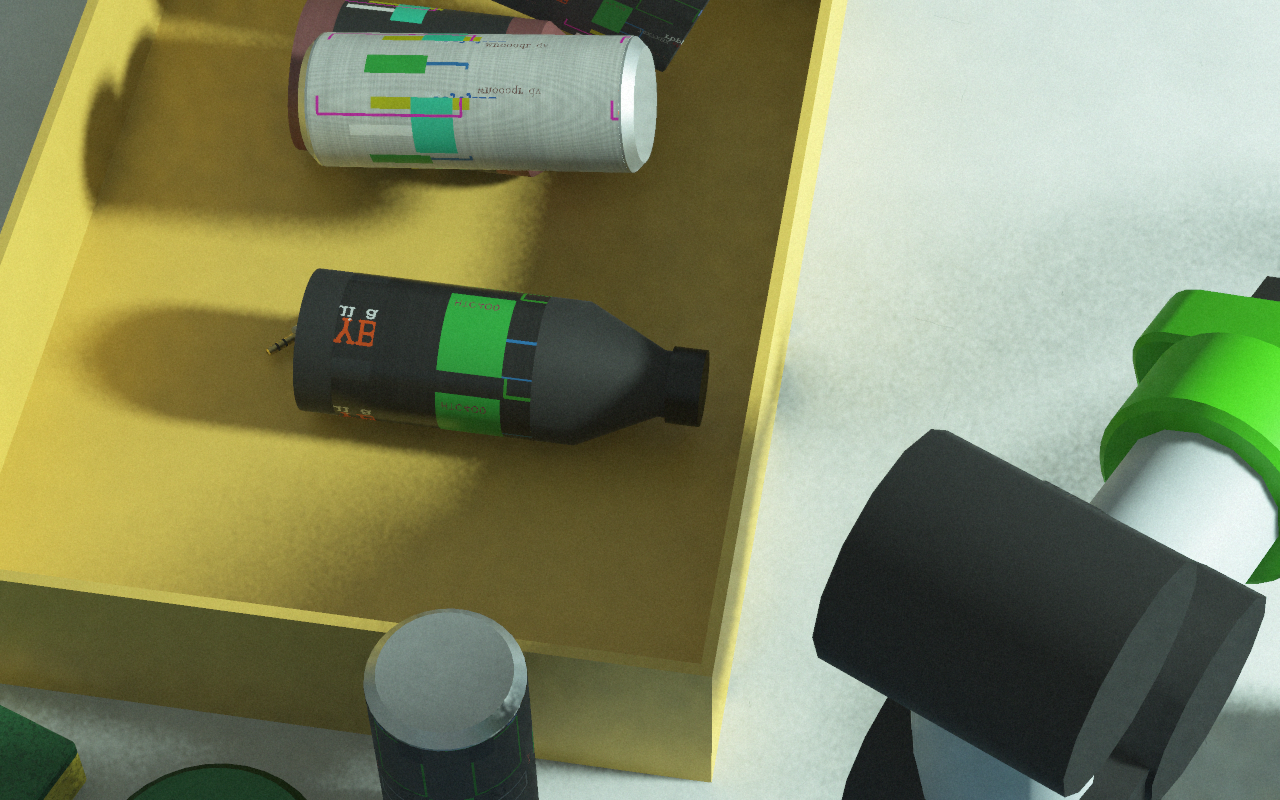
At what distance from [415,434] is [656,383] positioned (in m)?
0.103

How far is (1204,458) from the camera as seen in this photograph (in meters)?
0.934

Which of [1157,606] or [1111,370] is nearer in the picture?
[1157,606]

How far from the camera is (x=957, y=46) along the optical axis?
1.313 m

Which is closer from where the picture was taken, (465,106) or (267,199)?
(465,106)

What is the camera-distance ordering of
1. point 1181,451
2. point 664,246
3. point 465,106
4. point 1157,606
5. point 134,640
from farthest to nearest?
1. point 664,246
2. point 465,106
3. point 134,640
4. point 1181,451
5. point 1157,606

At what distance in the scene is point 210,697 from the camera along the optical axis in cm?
111.3

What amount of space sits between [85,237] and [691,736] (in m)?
0.357

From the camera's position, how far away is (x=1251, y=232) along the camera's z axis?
1.249 m

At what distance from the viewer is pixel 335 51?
1181mm

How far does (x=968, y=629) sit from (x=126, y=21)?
0.628m

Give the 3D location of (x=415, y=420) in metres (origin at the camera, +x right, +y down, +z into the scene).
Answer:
(-0.087, 0.008, 1.169)

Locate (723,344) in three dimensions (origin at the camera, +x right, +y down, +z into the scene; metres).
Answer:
(0.034, -0.022, 1.216)

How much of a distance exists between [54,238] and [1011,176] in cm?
39.6

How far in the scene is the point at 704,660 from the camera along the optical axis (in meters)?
1.045

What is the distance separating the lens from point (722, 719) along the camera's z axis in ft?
3.665

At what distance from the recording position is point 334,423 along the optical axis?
3.924ft
